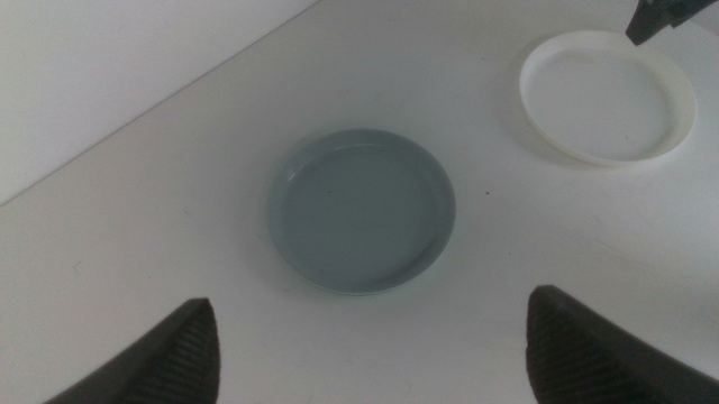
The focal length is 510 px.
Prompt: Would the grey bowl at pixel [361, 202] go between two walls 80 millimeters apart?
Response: No

